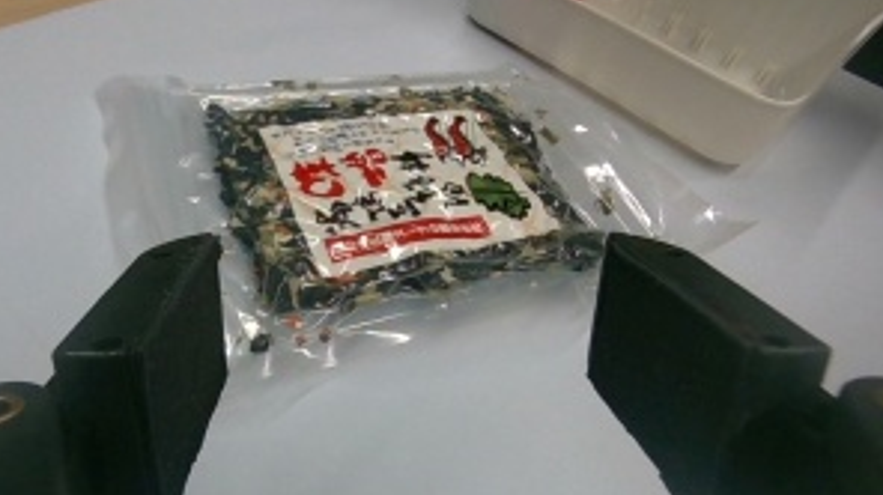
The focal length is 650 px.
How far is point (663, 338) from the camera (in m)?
0.089
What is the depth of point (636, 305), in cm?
9.5
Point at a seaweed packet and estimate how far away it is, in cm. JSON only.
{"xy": [395, 189], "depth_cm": 30.3}
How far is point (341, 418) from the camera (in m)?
0.243
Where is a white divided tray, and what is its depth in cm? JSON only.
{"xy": [705, 34], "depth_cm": 46.3}
